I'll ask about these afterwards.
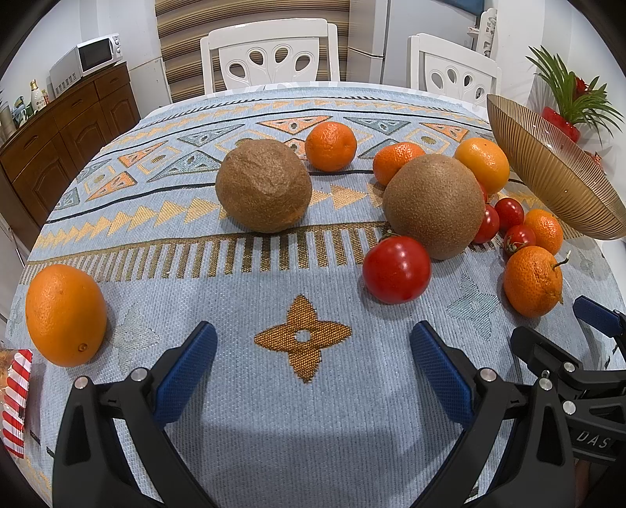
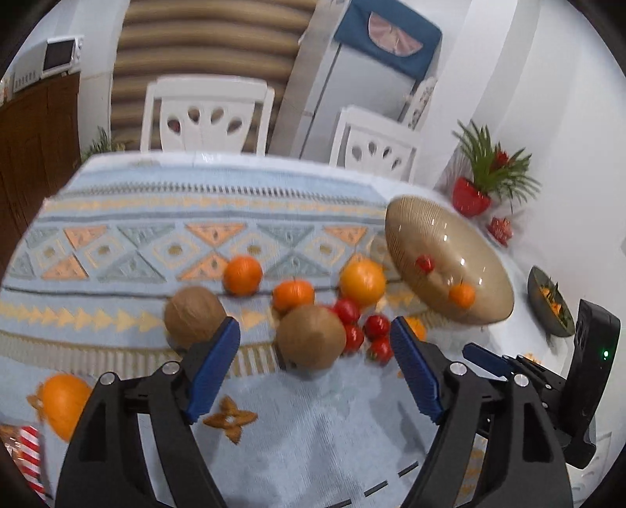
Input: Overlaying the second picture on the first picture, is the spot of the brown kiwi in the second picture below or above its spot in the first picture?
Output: below
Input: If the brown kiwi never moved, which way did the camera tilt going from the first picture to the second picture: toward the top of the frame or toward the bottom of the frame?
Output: toward the top of the frame
